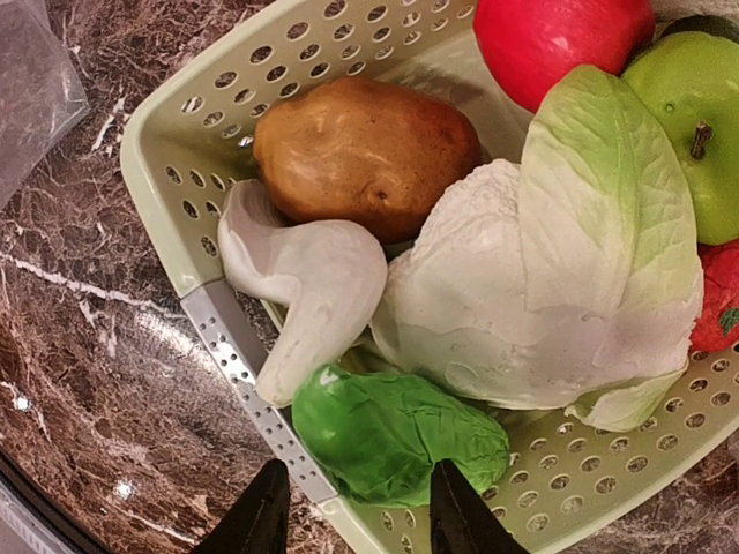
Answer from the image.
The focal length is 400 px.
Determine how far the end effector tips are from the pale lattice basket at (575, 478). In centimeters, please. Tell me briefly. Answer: About 9.7 centimeters from the pale lattice basket.
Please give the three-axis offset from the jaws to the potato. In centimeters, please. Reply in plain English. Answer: 0.0 centimeters to the right, 7.0 centimeters up and 7.3 centimeters forward in the hand's frame.
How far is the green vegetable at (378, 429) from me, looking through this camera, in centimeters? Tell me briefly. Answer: Estimated at 8.8 centimeters.
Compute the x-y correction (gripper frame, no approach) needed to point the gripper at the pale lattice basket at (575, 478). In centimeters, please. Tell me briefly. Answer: Go 8.6 centimeters to the right and 4.0 centimeters down.
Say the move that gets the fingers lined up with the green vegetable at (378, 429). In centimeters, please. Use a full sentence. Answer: Move 0.4 centimeters to the right and 1.7 centimeters up to align with the green vegetable at (378, 429).
